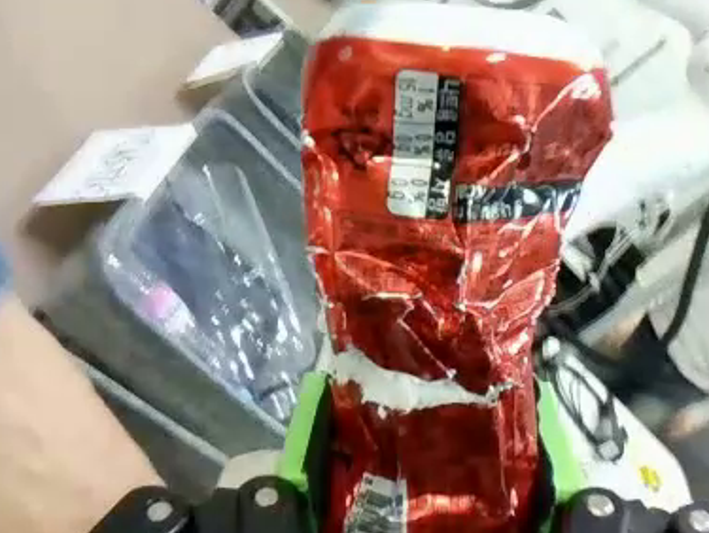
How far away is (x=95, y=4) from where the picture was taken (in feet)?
2.541

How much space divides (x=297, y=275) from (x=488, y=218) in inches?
24.16

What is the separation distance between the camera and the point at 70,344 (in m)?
0.458

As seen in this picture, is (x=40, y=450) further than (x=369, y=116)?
Yes

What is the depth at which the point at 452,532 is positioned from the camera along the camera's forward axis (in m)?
0.123

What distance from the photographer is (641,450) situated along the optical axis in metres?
1.382

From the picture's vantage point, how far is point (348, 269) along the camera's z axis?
113 mm

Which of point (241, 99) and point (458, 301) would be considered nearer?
point (458, 301)

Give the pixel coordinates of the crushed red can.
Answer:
[443, 320]

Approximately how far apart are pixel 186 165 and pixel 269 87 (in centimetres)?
35.2

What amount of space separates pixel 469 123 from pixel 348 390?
0.052 metres

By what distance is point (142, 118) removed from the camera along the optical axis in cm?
72.1

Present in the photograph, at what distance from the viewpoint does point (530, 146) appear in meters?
0.104

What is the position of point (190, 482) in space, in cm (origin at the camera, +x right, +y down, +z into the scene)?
(-10.4, 13.6, 40.8)

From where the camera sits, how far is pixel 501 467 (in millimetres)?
121

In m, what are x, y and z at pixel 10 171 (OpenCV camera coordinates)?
(-0.294, -0.080, 0.532)

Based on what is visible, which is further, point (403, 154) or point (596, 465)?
point (596, 465)

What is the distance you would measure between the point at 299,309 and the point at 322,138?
60.3 cm
